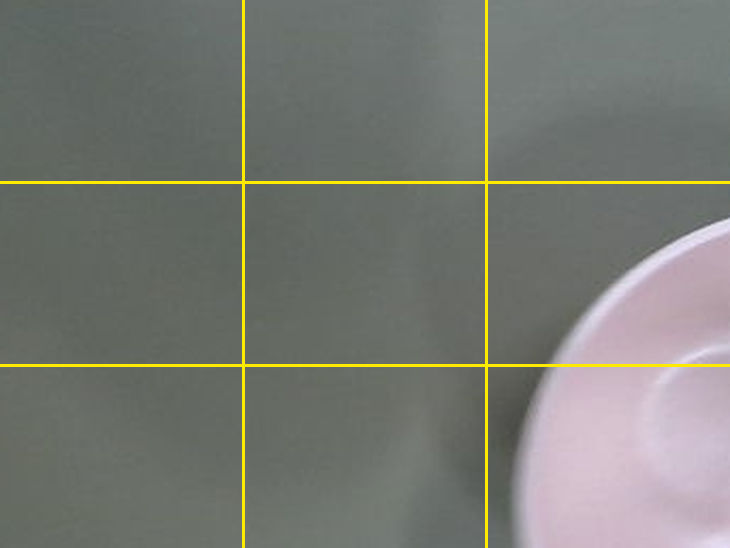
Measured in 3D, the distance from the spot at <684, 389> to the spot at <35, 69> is 18.5 cm.
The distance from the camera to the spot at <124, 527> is 26.9 cm.
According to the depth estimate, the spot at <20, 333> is 26.7 cm from the camera.
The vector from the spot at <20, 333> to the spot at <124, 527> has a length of 5.8 cm.
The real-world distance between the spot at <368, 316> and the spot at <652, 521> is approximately 9.1 cm.
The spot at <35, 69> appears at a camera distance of 26.1 cm.
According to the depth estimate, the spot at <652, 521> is 25.1 cm from the camera.
